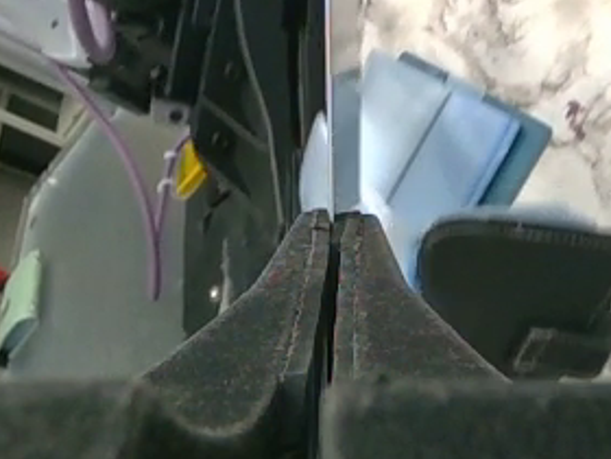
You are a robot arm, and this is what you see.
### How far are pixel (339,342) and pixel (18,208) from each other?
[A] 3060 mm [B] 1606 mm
A

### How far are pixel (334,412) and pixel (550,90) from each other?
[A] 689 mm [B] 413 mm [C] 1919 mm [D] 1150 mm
B

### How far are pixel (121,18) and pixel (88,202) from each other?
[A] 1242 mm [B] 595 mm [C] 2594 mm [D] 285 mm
B

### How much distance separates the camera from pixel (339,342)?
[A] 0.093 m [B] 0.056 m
A

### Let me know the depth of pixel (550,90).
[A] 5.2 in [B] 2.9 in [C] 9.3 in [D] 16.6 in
D

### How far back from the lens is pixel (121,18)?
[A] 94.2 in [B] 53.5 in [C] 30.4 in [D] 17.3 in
D

